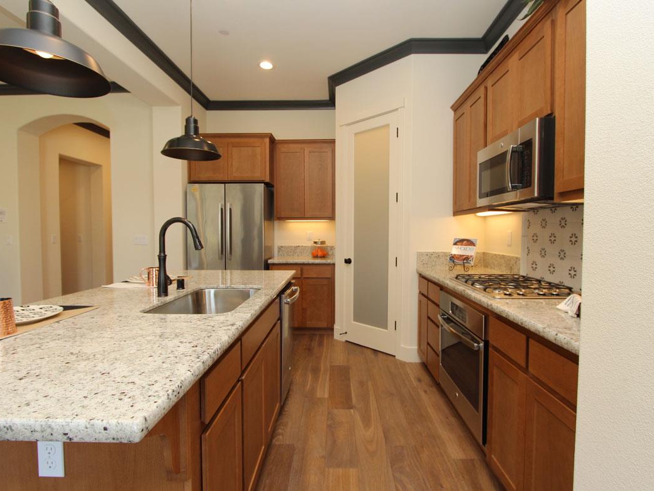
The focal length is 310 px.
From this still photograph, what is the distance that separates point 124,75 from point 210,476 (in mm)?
3450

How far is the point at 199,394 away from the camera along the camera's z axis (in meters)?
0.83

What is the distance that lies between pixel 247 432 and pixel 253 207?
290 cm

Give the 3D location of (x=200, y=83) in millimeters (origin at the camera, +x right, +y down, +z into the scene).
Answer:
(-1550, -1999, 3829)

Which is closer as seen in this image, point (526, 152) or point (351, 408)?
point (526, 152)

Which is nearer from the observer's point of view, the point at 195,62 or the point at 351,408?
the point at 351,408

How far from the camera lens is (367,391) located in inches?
96.0

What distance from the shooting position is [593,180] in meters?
0.73

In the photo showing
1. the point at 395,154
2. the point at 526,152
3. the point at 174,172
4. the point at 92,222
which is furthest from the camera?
the point at 92,222

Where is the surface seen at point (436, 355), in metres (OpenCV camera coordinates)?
(0.87, 0.88, 2.42)

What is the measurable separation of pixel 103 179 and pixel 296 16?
4.72m

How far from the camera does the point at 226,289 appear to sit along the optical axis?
1917 millimetres

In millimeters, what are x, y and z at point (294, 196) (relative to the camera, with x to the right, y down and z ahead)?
(-431, -666, 4152)

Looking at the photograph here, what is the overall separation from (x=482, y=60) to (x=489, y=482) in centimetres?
331

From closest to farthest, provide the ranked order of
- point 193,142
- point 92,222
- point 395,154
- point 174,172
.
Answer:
1. point 193,142
2. point 395,154
3. point 174,172
4. point 92,222

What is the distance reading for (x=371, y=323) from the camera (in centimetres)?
328

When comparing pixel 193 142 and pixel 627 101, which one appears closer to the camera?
pixel 627 101

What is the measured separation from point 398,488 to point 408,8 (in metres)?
3.29

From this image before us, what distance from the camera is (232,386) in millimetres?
1090

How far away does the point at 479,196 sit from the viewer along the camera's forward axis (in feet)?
7.27

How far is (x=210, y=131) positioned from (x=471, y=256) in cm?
388

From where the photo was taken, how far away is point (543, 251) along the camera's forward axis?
2009 millimetres

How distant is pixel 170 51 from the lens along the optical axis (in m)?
3.16
